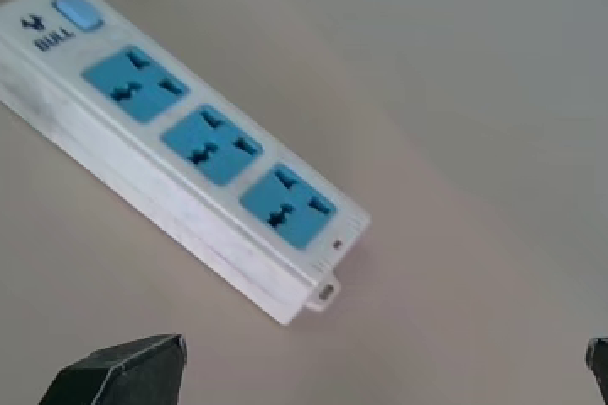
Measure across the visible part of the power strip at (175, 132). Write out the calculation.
Physical span: about 6.2 cm
Edge pixels: (123, 198), (210, 90)
Apparent span = sqrt((210 - 123)^2 + (198 - 90)^2) = 139 px
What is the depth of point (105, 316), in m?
0.264
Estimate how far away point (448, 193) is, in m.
0.407
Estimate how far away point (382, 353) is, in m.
0.322
